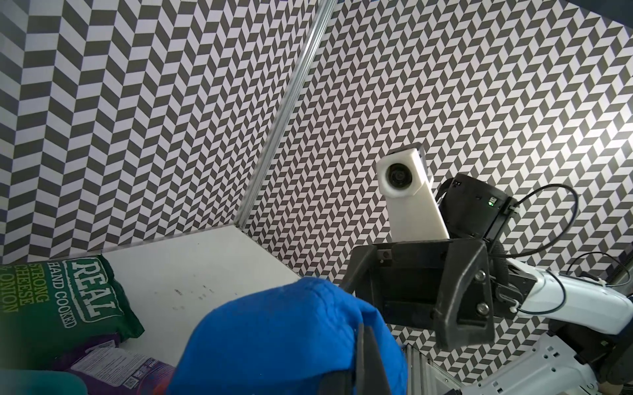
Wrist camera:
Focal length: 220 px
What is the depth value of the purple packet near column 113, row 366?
I'd estimate 30.3 centimetres.
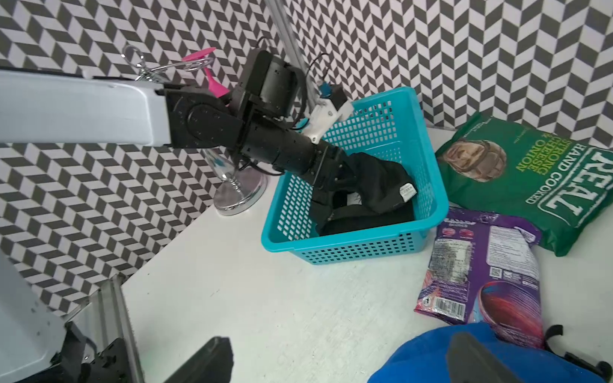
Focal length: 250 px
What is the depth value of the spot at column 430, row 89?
I'd estimate 52.7 centimetres.
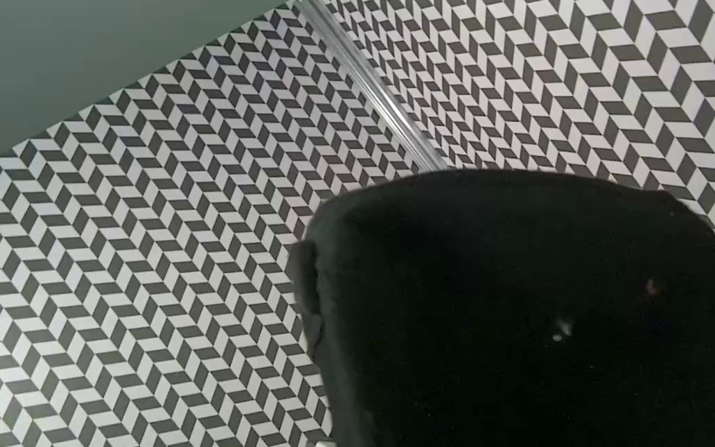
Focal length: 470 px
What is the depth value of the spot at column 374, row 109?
I'd estimate 83.7 centimetres.
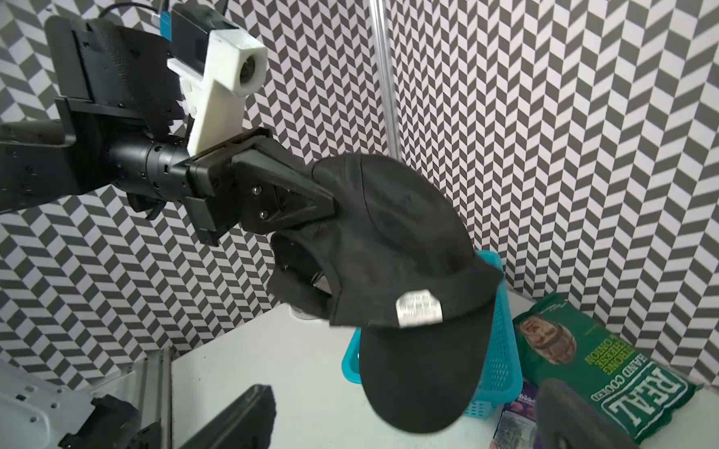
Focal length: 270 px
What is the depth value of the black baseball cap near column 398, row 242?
I'd estimate 18.7 centimetres.
